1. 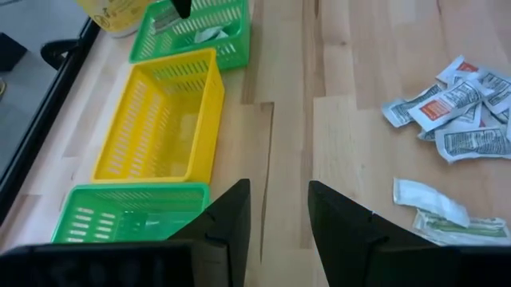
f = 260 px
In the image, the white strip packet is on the right.
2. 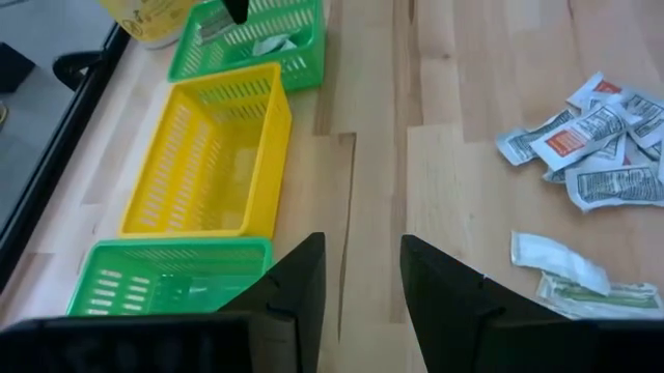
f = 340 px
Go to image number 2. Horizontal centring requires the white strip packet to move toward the left.
